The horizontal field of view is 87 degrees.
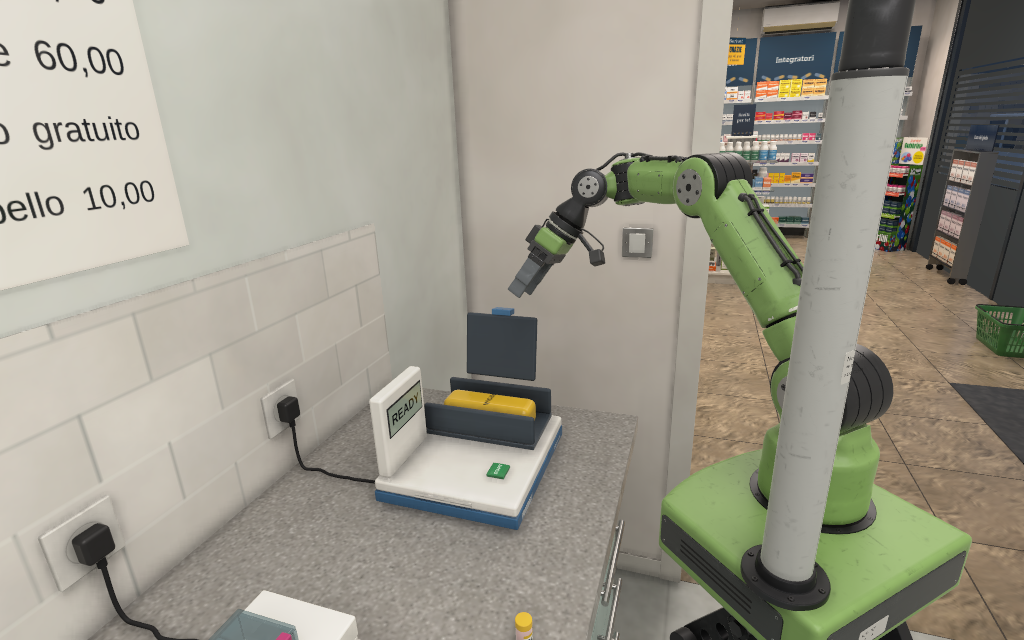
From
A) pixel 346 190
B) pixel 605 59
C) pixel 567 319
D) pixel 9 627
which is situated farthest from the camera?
pixel 567 319

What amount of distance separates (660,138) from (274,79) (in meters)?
0.968

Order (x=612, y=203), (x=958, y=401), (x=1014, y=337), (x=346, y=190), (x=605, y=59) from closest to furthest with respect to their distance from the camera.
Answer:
(x=346, y=190)
(x=605, y=59)
(x=612, y=203)
(x=958, y=401)
(x=1014, y=337)

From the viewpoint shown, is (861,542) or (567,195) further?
(567,195)

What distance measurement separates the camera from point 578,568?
0.795 metres

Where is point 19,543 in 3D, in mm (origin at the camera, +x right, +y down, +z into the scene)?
(-565, 257, 626)

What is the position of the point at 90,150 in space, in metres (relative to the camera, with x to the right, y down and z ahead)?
(-0.515, -0.207, 0.666)

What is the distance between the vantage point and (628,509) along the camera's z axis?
1885 millimetres

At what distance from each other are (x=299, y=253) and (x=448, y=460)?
477 millimetres

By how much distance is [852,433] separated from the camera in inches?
25.79

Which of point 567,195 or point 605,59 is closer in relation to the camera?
point 605,59

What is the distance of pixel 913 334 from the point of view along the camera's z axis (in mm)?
3972

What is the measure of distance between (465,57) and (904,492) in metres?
2.457

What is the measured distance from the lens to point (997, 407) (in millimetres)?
2951

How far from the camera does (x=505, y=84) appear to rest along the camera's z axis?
5.085ft

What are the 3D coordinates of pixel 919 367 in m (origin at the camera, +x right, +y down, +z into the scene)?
(2.582, 0.301, 3.454)

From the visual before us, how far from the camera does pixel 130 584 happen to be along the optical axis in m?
0.759

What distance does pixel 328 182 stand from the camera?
3.604 ft

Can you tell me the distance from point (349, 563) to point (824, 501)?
64.7 centimetres

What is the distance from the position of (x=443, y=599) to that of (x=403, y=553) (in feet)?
0.373

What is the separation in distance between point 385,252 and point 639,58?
32.60 inches

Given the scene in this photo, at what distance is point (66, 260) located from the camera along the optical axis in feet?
2.133
